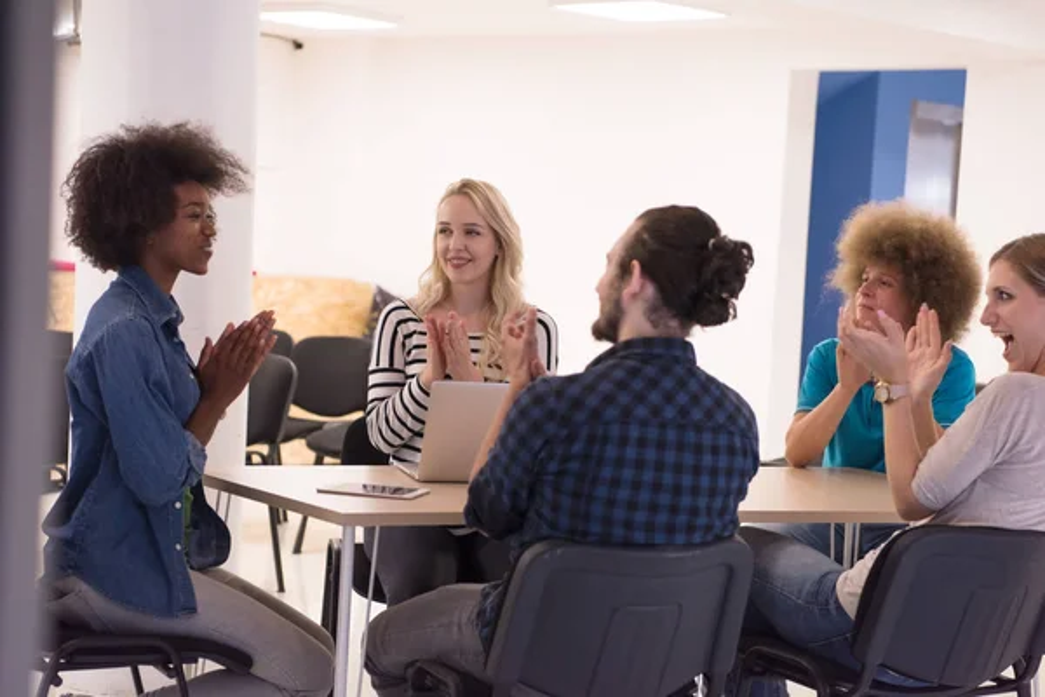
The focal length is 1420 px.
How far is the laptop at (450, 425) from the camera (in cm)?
295.2
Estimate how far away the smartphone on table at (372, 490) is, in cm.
283.4
